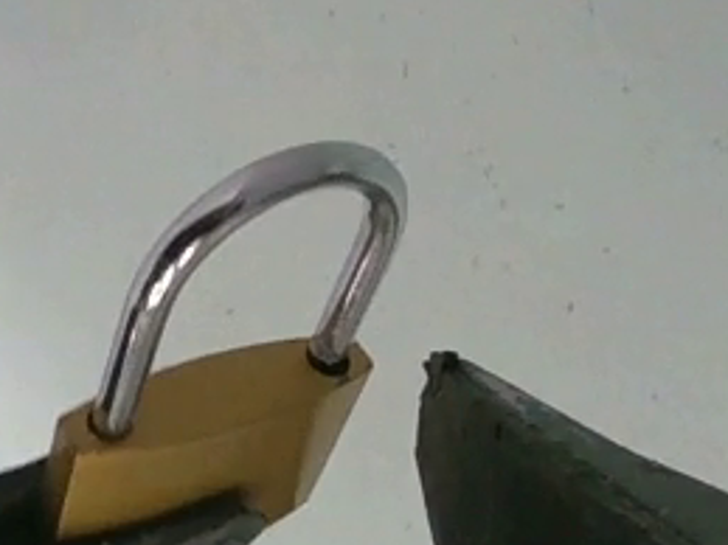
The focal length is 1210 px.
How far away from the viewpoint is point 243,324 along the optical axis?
1.450ft

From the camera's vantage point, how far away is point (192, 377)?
0.760 ft

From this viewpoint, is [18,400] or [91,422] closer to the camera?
[91,422]

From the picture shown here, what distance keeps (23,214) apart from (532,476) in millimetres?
401

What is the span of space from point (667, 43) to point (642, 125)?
0.02 metres

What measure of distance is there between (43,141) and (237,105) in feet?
0.33

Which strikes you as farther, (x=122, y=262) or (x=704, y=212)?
(x=122, y=262)

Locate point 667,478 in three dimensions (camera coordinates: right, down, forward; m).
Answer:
(0.025, 0.018, 0.113)

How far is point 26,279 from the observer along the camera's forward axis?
0.50m

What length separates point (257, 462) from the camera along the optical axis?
239mm

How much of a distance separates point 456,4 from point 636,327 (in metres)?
0.11

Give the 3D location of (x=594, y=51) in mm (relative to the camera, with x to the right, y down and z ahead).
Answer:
(60, -61, 355)

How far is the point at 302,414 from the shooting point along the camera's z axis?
0.778 ft

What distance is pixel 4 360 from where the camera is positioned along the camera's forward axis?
20.31 inches

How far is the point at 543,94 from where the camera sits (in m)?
0.36

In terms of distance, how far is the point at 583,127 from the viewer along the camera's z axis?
0.36 metres

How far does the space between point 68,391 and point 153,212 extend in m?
0.10

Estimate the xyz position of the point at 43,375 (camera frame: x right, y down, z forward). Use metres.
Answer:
(-0.137, 0.044, 0.504)

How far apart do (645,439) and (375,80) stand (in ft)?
0.44

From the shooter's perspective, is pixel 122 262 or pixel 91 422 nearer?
pixel 91 422

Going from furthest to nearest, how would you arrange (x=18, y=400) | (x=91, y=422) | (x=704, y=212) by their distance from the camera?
(x=18, y=400) > (x=704, y=212) > (x=91, y=422)

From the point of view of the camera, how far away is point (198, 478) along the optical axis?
232mm

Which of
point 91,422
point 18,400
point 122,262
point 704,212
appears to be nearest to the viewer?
point 91,422
